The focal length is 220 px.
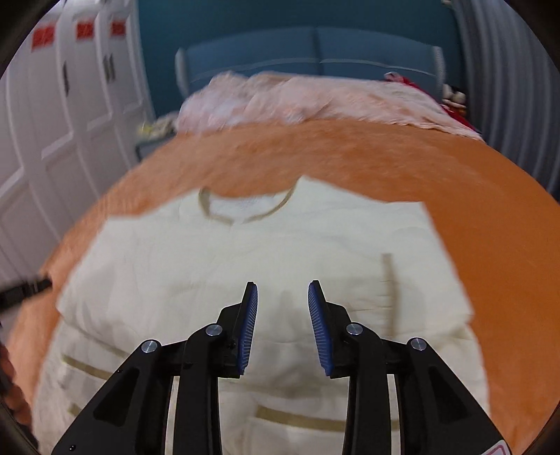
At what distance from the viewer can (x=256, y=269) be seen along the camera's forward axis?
0.687ft

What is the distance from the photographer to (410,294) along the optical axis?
0.544 feet

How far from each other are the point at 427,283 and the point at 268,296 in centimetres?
15.1

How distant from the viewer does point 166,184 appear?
49.5cm

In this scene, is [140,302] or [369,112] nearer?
[140,302]

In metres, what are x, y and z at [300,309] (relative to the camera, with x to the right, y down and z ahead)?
(0.015, 0.062, 0.173)

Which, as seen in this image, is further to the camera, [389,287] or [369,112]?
[369,112]

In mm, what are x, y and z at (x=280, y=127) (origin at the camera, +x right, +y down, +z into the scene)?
(-8, -424, 781)

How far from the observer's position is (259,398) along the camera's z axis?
4.73 inches

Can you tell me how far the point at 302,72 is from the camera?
105.2cm

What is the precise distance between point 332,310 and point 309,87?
42.28 inches

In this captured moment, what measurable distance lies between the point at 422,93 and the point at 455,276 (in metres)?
1.167

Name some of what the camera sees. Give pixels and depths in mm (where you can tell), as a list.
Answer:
- large cream quilted jacket (245, 266): 214 mm
- blue headboard (315, 53): 988 mm
- orange bedspread (490, 245)

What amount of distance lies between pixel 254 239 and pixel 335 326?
176mm

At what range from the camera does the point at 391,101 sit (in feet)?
2.664

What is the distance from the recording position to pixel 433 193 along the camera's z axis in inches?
13.57

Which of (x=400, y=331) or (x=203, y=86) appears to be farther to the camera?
(x=203, y=86)

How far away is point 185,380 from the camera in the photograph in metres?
0.048
